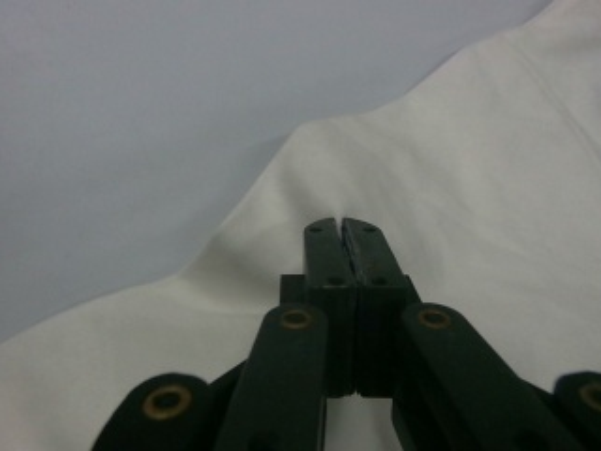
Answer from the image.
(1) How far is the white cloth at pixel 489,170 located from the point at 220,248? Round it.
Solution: Just about 0.11 meters.
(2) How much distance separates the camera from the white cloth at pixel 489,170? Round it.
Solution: Around 0.15 meters.
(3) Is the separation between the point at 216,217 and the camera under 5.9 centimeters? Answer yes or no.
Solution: No
